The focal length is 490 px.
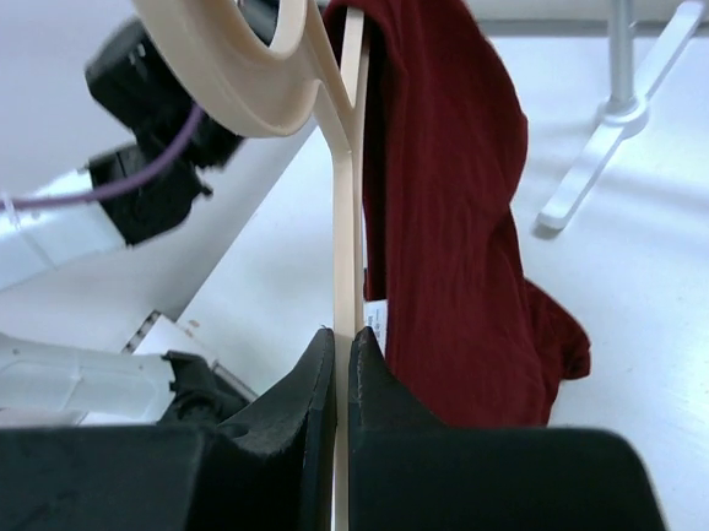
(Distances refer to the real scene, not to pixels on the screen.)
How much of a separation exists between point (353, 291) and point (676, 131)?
23.81 inches

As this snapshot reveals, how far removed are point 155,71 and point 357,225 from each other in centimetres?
25.4

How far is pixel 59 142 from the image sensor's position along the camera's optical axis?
69.7 cm

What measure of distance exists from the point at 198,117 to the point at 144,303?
0.614 metres

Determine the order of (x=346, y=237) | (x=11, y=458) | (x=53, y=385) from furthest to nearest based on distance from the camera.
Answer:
(x=53, y=385), (x=346, y=237), (x=11, y=458)

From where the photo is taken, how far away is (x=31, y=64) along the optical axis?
2.113 feet

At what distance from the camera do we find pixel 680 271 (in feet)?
1.618

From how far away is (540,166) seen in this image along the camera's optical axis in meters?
0.644

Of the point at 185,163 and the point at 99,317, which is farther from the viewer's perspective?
the point at 99,317

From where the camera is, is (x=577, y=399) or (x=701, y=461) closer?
(x=701, y=461)

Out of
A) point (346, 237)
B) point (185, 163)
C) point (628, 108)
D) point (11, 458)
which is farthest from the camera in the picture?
point (628, 108)

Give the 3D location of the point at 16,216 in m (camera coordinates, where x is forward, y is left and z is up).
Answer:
(0.367, 0.255, 0.037)

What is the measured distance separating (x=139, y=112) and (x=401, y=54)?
242mm

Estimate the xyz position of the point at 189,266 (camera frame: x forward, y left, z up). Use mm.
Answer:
(924, 312, -3)

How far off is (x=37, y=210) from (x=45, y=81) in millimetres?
403

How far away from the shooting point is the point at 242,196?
94.9 cm

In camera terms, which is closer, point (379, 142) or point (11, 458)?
point (11, 458)

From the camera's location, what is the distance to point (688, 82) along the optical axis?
1.967 feet

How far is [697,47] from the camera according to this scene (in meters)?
0.620

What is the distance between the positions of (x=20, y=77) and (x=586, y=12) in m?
0.813

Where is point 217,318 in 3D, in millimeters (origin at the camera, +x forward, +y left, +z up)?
(806, 226, -88)

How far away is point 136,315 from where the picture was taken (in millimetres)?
886

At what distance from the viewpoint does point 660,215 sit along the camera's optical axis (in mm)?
533
